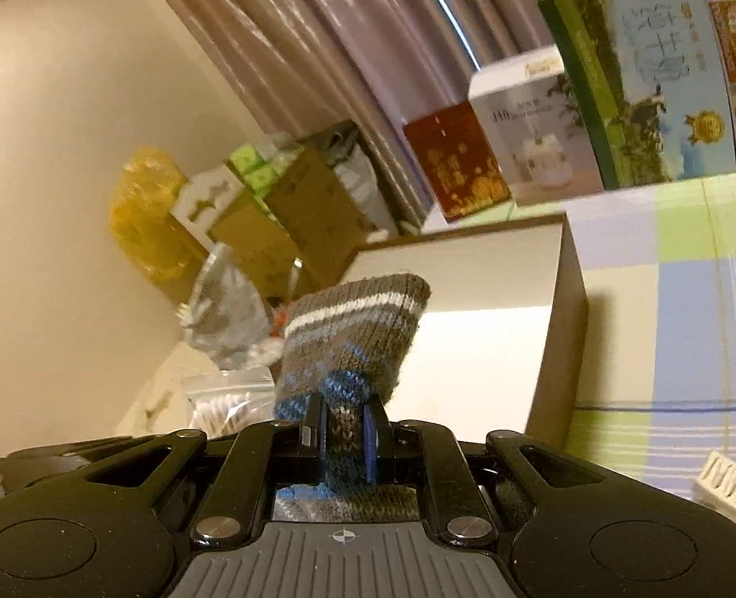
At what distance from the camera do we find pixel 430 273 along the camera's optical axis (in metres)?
0.456

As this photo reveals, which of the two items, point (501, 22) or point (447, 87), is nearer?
point (501, 22)

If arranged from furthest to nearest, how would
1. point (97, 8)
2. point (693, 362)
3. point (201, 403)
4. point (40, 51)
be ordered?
point (97, 8) > point (40, 51) > point (693, 362) > point (201, 403)

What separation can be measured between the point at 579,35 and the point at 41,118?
1.625 m

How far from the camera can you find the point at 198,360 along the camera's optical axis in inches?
54.06

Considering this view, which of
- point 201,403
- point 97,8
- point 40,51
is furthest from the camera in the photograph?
point 97,8

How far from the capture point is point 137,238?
130.7 cm

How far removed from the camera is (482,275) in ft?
1.388

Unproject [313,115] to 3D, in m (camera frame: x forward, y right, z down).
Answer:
(1.686, -0.224, -0.780)

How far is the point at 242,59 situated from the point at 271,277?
3.478 ft

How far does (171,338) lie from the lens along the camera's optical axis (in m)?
1.540

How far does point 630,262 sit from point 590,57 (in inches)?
9.09

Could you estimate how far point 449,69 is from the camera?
51.52 inches

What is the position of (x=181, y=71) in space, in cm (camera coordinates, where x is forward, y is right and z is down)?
(153.1, -79.3, -99.4)

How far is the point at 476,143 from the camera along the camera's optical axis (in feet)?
1.773

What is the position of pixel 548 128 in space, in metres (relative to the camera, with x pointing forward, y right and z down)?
(0.465, 0.225, -0.209)

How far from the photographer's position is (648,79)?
1.173ft

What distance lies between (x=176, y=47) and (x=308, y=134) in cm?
73.9

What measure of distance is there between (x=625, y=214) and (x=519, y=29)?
3.282ft

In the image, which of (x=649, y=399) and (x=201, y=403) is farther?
(x=649, y=399)

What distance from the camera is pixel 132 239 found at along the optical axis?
1.311 m

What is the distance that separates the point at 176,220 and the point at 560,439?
4.291 ft

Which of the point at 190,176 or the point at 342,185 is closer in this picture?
the point at 342,185
